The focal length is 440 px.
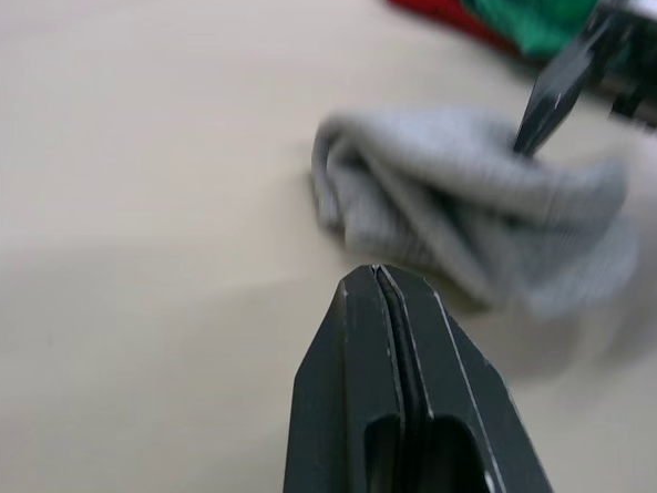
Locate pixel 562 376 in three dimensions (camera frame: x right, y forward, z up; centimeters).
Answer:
(8.0, 14.8, -4.4)

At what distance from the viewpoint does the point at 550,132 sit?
0.551 feet

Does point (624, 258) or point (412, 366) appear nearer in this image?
point (412, 366)

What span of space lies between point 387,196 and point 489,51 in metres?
0.231

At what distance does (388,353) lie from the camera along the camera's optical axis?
0.064m

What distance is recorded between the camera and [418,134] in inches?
5.62

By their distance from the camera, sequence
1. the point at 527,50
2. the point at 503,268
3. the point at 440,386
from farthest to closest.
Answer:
the point at 527,50, the point at 503,268, the point at 440,386

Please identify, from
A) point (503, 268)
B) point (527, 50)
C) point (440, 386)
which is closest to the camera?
point (440, 386)

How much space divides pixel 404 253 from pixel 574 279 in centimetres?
5.4

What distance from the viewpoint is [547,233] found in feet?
0.436

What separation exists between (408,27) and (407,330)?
31.4 cm

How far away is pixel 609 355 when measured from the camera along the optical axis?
0.524 feet

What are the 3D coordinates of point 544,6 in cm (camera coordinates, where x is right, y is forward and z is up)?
(15.9, 31.6, 17.7)

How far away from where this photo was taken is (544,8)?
0.317 m

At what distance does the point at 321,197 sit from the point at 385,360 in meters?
0.114

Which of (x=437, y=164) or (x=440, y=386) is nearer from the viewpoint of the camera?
(x=440, y=386)

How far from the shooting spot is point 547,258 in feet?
0.435

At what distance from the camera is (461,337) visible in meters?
0.068

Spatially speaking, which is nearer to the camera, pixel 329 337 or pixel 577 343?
pixel 329 337

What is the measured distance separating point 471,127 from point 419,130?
3.4 cm

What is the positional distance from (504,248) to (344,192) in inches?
2.46

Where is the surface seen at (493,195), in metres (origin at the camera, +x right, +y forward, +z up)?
(0.048, 0.126, 0.015)

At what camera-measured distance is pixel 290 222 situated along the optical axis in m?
0.164
